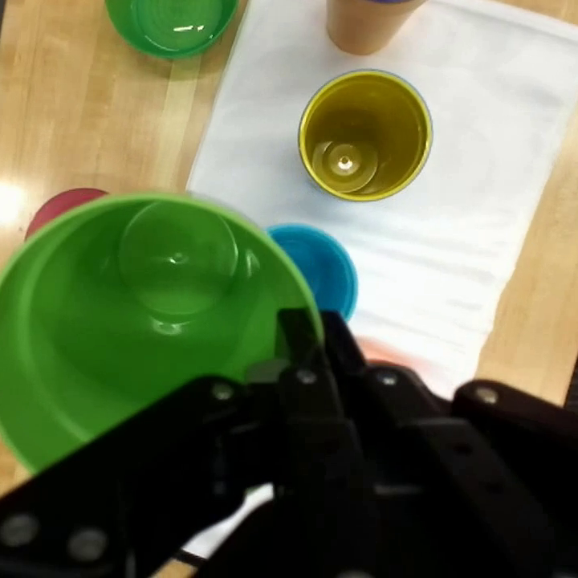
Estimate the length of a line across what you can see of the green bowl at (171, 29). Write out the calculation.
Actual size ~ 9.9 cm
Edge pixels: (116, 29), (225, 29)
Apparent size = 225 - 116 = 109 px
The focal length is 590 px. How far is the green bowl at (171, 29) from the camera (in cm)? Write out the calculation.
Distance = focal length * actual size / apparent size = 590 * 9.9 / 109 = 53.6 cm
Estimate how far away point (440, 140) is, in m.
0.539
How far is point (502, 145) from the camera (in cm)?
53.1
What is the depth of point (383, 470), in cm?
11.2
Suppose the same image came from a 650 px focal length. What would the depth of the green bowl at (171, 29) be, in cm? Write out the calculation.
Distance = focal length * actual size / apparent size = 650 * 9.9 / 109 = 59.0 cm
